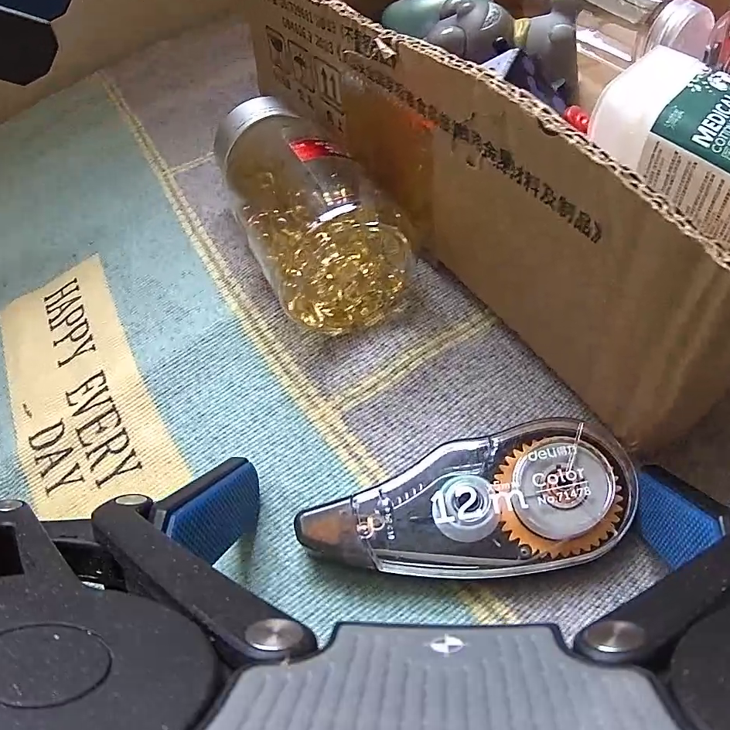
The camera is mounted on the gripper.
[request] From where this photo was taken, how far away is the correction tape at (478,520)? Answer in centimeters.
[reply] 12 centimeters
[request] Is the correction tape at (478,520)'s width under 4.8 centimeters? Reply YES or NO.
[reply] YES
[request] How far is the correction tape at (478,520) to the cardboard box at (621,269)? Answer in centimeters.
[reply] 6 centimeters
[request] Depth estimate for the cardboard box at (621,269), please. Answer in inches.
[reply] 5 inches
